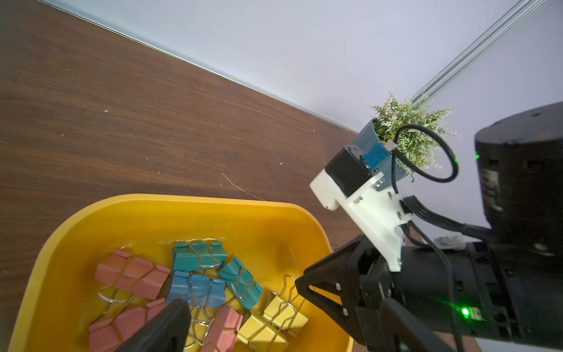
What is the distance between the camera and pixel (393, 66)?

Around 52.4 centimetres.

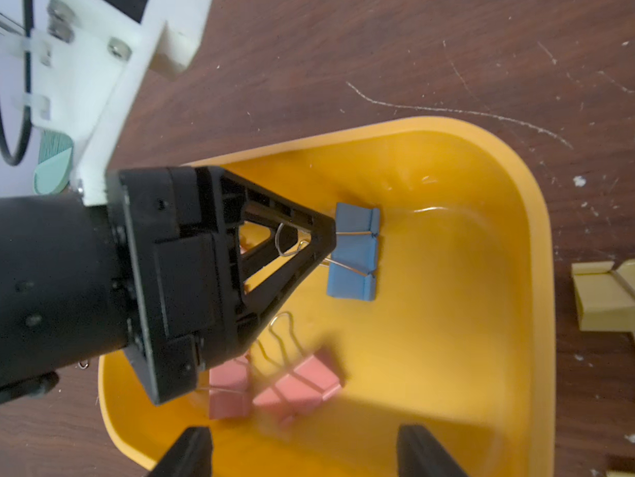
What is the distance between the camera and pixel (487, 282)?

Around 18.1 centimetres.

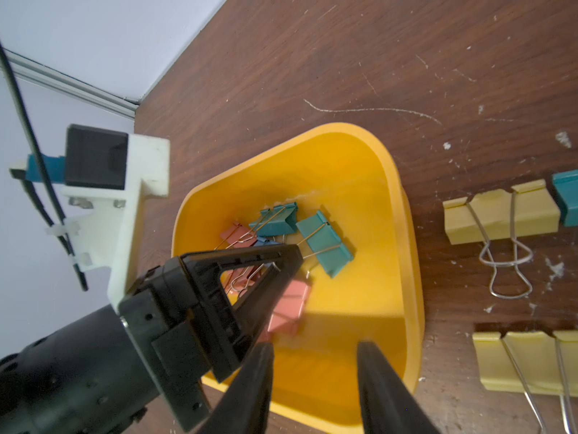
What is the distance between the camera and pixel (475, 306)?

Around 14.4 centimetres.

